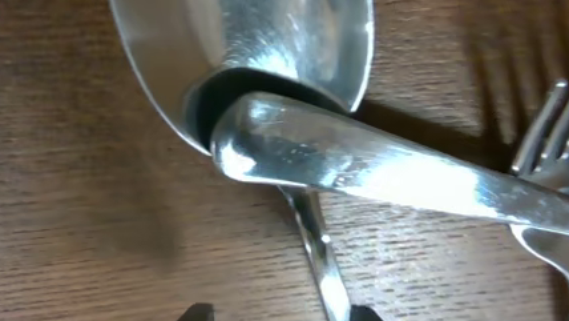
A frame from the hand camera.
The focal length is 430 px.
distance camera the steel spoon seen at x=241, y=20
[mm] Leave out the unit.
77
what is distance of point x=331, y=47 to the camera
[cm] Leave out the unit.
8.1
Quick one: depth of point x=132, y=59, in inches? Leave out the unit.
3.1
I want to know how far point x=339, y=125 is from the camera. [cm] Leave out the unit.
8.4
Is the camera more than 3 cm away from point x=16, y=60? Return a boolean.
True
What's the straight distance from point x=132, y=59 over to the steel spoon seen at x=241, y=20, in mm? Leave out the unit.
21
